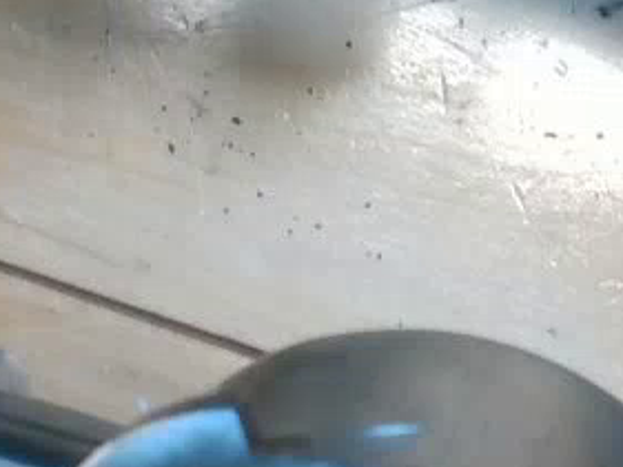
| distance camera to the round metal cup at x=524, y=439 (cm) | 10.4 |
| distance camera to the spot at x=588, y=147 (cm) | 22.2 |
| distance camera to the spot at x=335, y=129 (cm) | 24.5 |
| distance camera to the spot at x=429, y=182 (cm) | 23.8 |
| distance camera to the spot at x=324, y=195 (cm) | 25.0 |
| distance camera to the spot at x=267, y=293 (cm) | 26.3 |
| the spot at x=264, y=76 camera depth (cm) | 24.9 |
